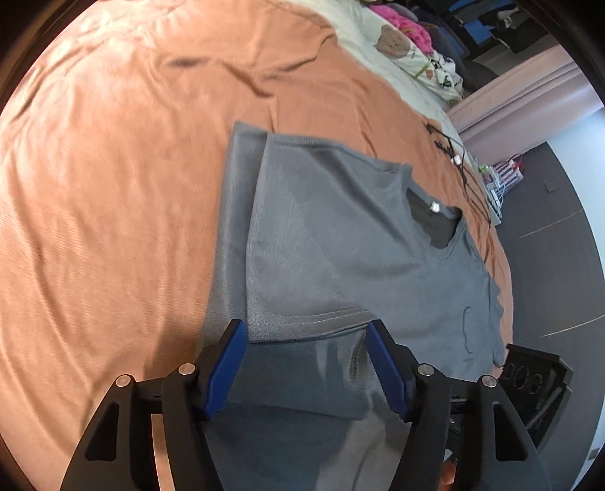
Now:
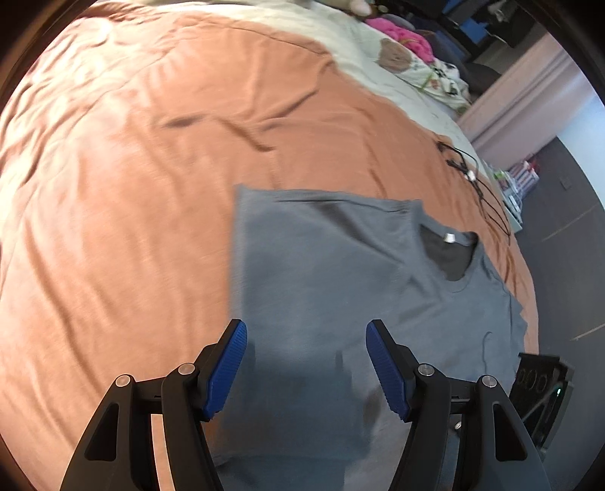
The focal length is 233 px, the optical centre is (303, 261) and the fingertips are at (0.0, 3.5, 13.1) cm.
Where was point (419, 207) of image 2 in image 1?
[408, 171]
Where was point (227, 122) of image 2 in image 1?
[229, 66]
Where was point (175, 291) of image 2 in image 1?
[160, 216]
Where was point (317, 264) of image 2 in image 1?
[308, 204]
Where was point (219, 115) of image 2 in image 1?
[223, 60]
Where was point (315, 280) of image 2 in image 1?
[307, 216]
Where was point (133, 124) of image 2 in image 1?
[136, 62]
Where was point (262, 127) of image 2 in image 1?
[264, 76]
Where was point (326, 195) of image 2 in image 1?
[321, 142]
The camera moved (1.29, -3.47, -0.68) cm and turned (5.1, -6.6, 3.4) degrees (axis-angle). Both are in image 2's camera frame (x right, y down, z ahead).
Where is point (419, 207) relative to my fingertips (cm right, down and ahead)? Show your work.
Same point in image 1: (408, 171)
Lens distortion: too large to triangulate
Depth ≈ 26.6 cm
Right of the camera ≈ 14.8 cm
Down from the camera ≈ -7.0 cm
Offset = (right, down, depth) − fingertips = (14.8, -7.0, 26.6) − (0.0, 3.5, 13.1) = (14.8, -10.5, 13.5) cm
Would the fingertips close on that exact spot? no
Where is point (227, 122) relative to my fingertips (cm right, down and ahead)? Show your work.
Same point in image 1: (229, 66)
Lens distortion: too large to triangulate
Depth ≈ 19.8 cm
Right of the camera ≈ -7.8 cm
Down from the camera ≈ -14.3 cm
Offset = (right, down, depth) − fingertips = (-7.8, -14.3, 19.8) − (0.0, 3.5, 13.1) = (-7.8, -17.8, 6.7) cm
Would the fingertips close on that exact spot? no
